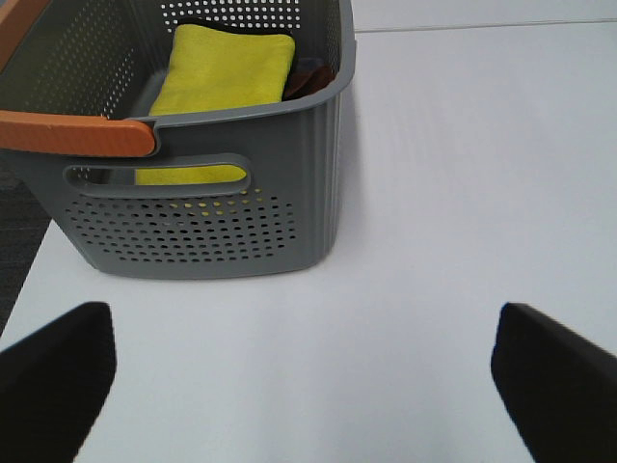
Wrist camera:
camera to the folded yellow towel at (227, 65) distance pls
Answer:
Approximately 0.523 m.
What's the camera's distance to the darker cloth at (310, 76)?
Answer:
Approximately 0.523 m.
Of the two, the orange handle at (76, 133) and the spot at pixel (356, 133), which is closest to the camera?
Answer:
The orange handle at (76, 133).
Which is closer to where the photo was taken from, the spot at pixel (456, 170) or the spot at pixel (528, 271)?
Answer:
The spot at pixel (528, 271).
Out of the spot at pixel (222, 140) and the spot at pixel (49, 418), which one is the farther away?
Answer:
The spot at pixel (222, 140).
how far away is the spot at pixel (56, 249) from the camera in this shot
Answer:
Approximately 0.438 m.
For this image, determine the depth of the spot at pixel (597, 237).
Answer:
Approximately 0.412 m.
